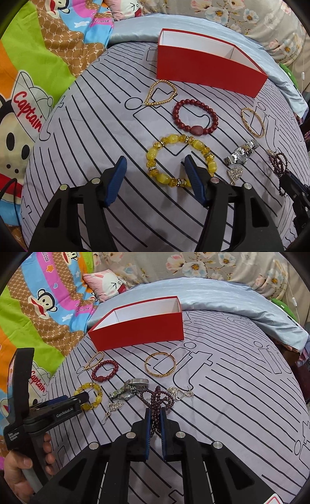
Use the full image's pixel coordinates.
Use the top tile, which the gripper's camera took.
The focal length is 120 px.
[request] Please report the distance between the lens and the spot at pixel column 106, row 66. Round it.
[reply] 9 inches.
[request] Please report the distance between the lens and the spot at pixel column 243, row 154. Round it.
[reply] 5 inches.
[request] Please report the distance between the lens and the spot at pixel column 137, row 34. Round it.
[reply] 12 inches.
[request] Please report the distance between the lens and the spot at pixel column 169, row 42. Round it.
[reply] 11 inches.
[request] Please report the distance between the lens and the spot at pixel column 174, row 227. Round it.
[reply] 3 inches.
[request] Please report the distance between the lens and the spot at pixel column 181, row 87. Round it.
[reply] 8 inches.
